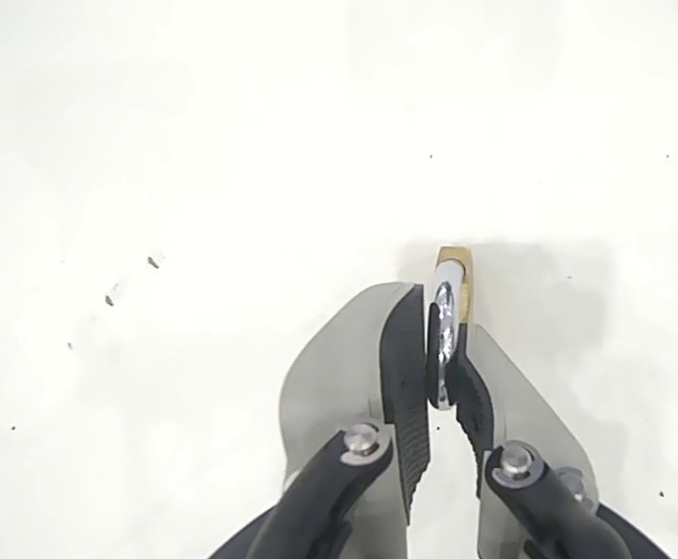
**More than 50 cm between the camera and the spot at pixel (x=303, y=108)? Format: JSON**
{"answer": false}

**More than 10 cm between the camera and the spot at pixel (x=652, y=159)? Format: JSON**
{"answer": true}

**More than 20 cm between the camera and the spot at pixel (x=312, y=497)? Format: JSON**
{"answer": false}

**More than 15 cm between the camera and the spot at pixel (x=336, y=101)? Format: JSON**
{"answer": true}

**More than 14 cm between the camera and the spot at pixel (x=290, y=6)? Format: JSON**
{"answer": true}

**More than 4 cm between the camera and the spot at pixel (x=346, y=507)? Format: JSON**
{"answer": true}

